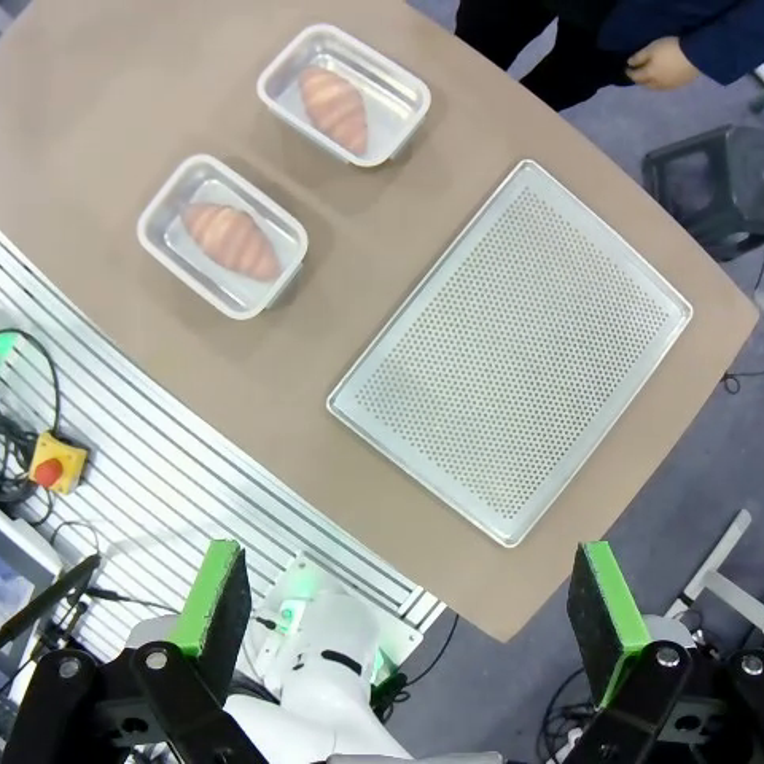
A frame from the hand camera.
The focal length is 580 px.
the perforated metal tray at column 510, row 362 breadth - 41 centimeters
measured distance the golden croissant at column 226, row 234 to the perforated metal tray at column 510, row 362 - 38 centimeters
